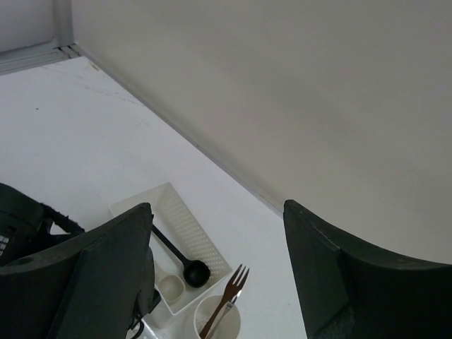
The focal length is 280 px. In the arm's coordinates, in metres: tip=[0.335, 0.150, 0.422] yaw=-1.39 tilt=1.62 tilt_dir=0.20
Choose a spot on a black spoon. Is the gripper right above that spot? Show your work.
Black spoon: pixel (196, 272)
Going straight down, the gripper lands: below the picture
Error right in the picture ≈ 0.087 m
Error up in the picture ≈ 0.123 m
Picture right, in the arm's axes = (cos(yaw), sin(yaw)) = (cos(-1.39), sin(-1.39)) = (0.180, -0.984)
Picture up, in the arm's axes = (-sin(yaw), cos(yaw)) = (0.984, 0.180)
Move = error right × picture right + error up × picture up = 0.087 × (0.180, -0.984) + 0.123 × (0.984, 0.180) = (0.137, -0.063) m
Goal = tip + move = (0.335, 0.150) + (0.137, -0.063) = (0.472, 0.087) m
Distance to move = √(0.137² + (-0.063)²) = 0.151 m
Lined up (within 0.02 m)? 0.151 ≥ 0.02, so no
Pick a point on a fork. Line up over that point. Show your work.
Fork: pixel (234, 285)
Going straight down, the gripper lands: below the picture
Error right in the picture ≈ 0.129 m
Error up in the picture ≈ 0.079 m
Picture right, in the arm's axes = (cos(yaw), sin(yaw)) = (cos(-1.39), sin(-1.39)) = (0.180, -0.984)
Picture up, in the arm's axes = (-sin(yaw), cos(yaw)) = (0.984, 0.180)
Move = error right × picture right + error up × picture up = 0.129 × (0.180, -0.984) + 0.079 × (0.984, 0.180) = (0.101, -0.113) m
Goal = tip + move = (0.335, 0.150) + (0.101, -0.113) = (0.436, 0.037) m
Distance to move = √(0.101² + (-0.113)²) = 0.152 m
Lined up before the move (within 0.02 m)? 0.152 ≥ 0.02, so no
